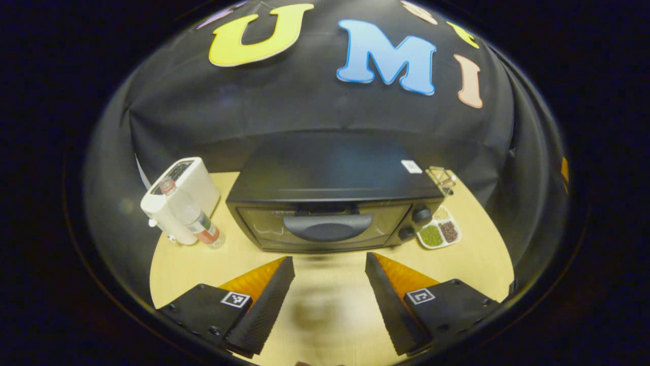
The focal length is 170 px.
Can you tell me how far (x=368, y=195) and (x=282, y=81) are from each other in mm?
481

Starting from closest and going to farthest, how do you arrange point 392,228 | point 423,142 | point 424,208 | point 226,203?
point 226,203
point 424,208
point 392,228
point 423,142

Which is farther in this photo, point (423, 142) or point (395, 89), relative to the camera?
point (423, 142)

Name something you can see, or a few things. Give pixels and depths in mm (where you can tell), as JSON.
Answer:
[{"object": "table", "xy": [325, 315]}, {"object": "white box", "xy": [198, 182], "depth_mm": 356}, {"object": "little dish", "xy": [439, 234], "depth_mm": 358}, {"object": "oven", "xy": [327, 203], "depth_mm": 208}]

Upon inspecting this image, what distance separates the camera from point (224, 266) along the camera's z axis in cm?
29.2

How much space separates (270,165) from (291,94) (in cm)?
34.9

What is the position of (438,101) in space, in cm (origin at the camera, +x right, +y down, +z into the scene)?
(43.1, -36.3, 42.0)

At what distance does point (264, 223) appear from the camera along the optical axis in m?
0.238

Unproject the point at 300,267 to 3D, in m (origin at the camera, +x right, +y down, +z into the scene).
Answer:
(-0.052, 0.202, 0.312)

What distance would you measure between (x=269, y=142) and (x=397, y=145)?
30.9cm

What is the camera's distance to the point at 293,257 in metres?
0.332

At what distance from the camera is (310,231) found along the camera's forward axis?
7.15 inches

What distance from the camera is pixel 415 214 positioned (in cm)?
23.4

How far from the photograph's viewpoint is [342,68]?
39.7 centimetres

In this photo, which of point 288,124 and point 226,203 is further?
point 288,124

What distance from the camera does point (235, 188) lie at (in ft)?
0.723

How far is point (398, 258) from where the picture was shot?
0.324 m

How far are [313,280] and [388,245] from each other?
18.7 centimetres
